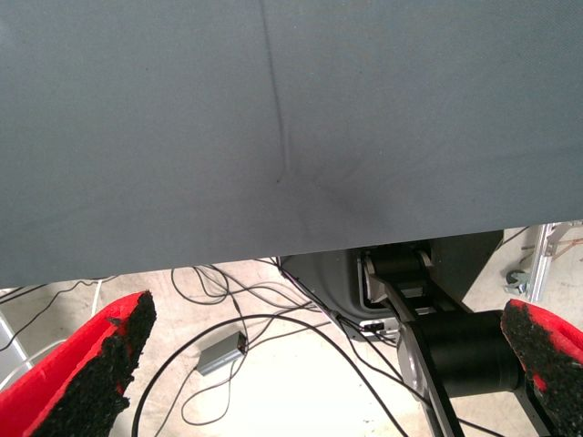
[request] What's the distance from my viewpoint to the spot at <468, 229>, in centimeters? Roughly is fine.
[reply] Around 31 cm.
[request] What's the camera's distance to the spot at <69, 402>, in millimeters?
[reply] I'd estimate 62 mm.
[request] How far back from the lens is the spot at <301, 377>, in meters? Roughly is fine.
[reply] Close to 1.76 m.
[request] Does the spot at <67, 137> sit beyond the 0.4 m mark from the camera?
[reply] No.
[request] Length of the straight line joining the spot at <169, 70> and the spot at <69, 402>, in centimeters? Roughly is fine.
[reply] Straight line: 23 cm.
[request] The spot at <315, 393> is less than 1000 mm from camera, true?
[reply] No.
